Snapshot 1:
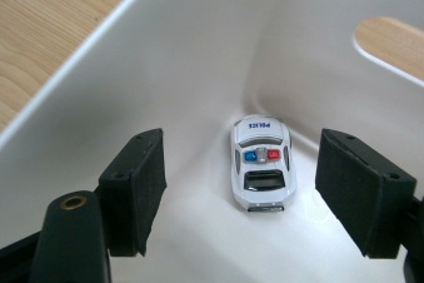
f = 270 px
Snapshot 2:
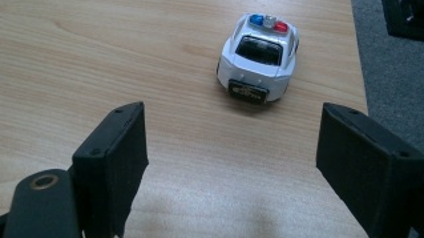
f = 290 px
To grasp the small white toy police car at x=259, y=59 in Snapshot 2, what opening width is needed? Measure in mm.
39 mm
